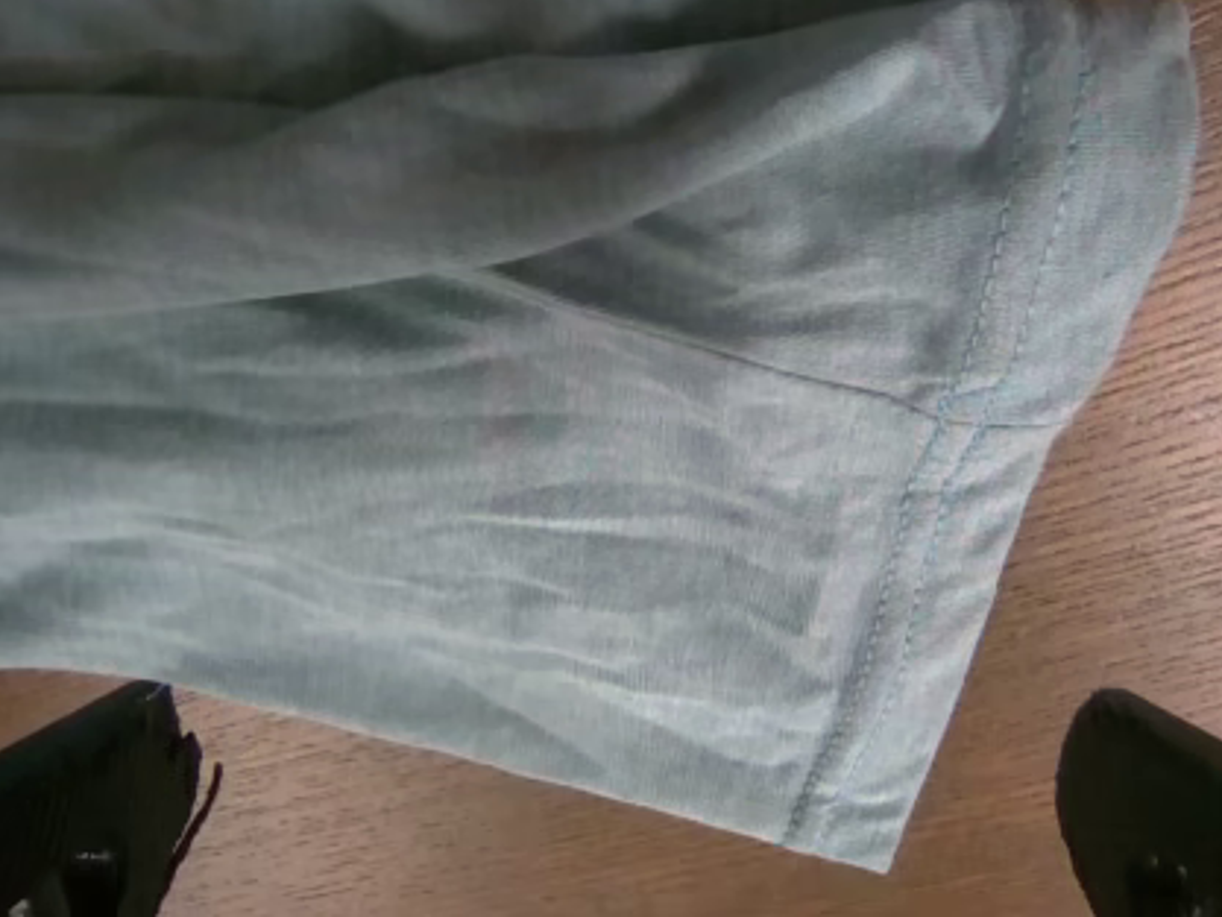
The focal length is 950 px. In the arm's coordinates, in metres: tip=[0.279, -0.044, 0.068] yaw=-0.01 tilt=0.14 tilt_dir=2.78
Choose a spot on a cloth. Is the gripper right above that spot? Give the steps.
Cloth: pixel (420, 273)
Going straight down, the gripper lands at: (681, 433)
Gap right in the image: about -0.044 m
Gap up in the image: about 0.026 m
Image right, in the arm's axes = (cos(yaw), sin(yaw)) = (cos(-0.01), sin(-0.01)) = (1.000, -0.010)
Image up, in the arm's axes = (-sin(yaw), cos(yaw)) = (0.010, 1.000)
Move = gap right * image right + gap up * image up = -0.044 * (1.000, -0.010) + 0.026 * (0.010, 1.000) = (-0.044, 0.026) m
New position = tip + move = (0.279, -0.044) + (-0.044, 0.026) = (0.235, -0.018) m
Distance to move = sqrt((-0.044)^2 + 0.026^2) = 0.051 m
Lined up (within 0.02 m)? 0.051 >= 0.02, so no
